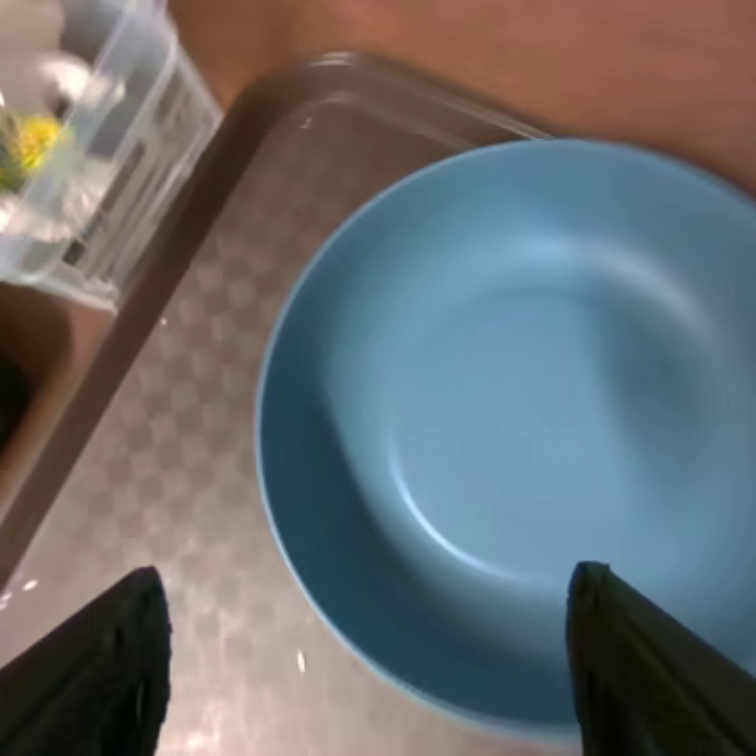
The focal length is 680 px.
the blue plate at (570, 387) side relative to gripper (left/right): right
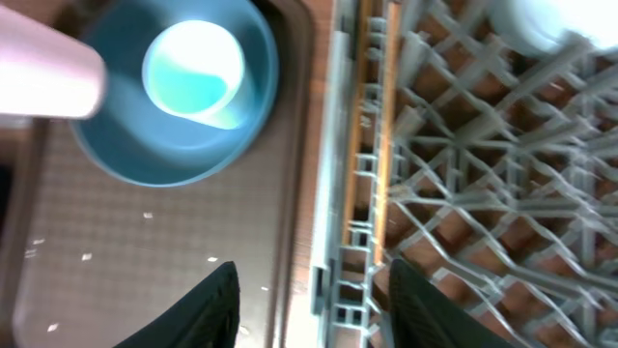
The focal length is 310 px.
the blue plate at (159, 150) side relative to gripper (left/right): left
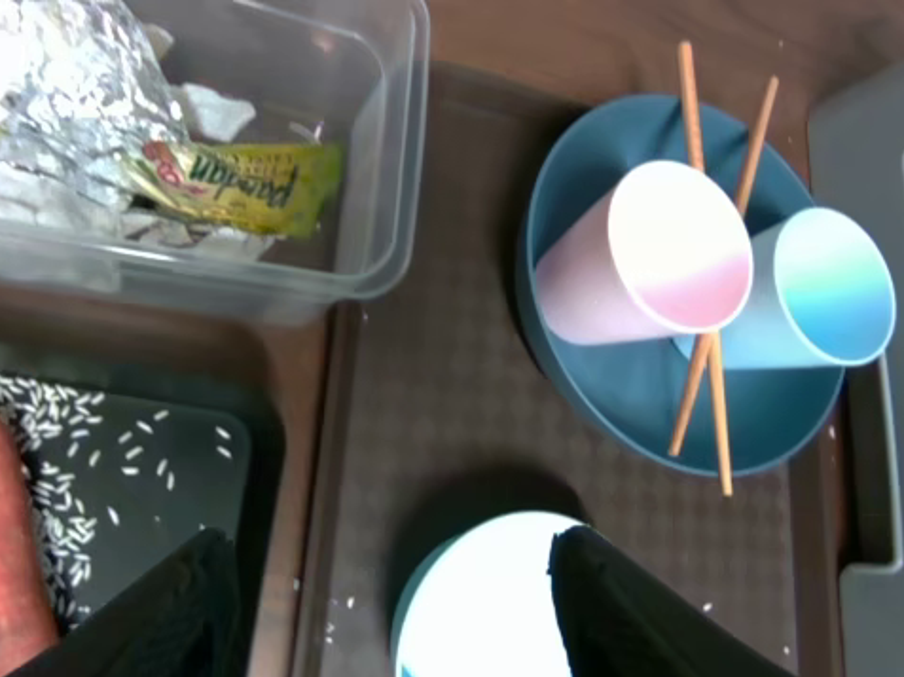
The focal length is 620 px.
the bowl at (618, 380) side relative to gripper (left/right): right
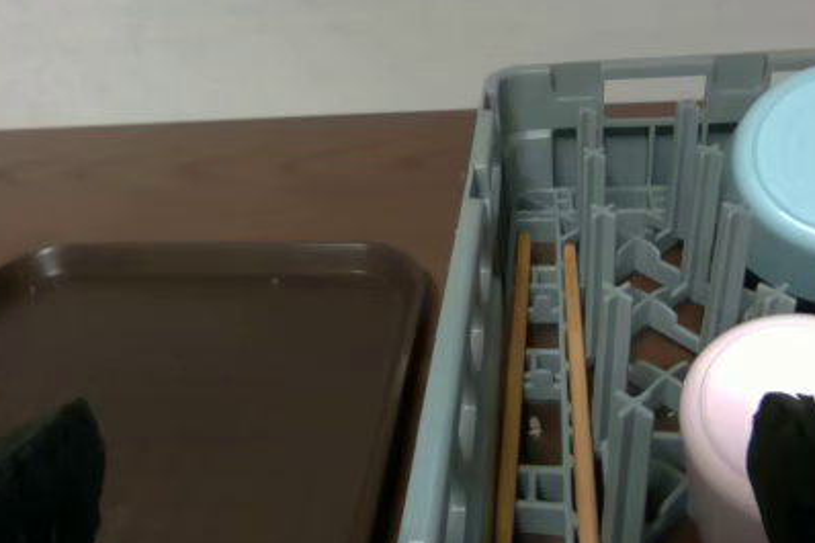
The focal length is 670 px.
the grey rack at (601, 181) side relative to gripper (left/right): right
